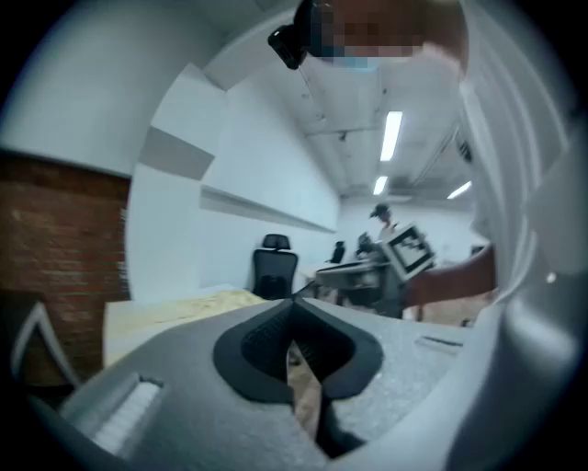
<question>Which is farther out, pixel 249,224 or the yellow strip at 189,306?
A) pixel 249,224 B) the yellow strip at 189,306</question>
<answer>A</answer>
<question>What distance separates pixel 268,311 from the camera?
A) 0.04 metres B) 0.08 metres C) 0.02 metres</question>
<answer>B</answer>
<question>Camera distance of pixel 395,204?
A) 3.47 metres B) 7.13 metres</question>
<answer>A</answer>
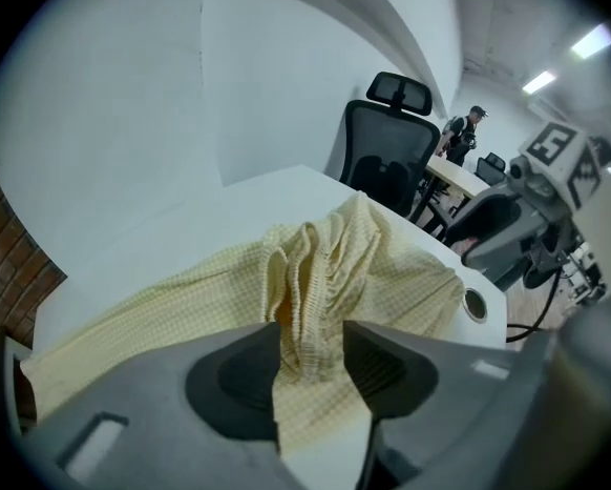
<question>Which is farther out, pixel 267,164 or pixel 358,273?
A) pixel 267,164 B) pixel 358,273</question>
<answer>A</answer>
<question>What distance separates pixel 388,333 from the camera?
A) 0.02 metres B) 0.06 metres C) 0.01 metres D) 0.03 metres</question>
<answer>B</answer>
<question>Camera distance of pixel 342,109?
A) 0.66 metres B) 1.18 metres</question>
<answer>A</answer>
